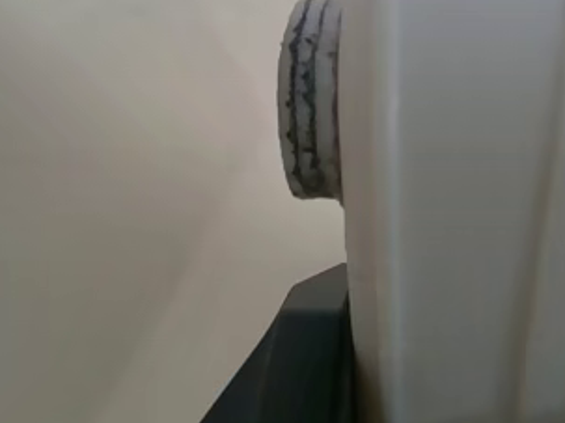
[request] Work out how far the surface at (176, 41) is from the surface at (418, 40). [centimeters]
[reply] around 26.8 cm
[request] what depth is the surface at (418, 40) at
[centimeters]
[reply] around 6.0 cm
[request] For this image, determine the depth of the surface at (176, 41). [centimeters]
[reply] around 31.6 cm
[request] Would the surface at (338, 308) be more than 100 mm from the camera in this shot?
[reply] nope
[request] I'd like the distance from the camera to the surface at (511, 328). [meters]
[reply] around 0.061 m
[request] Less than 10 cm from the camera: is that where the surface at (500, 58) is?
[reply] yep
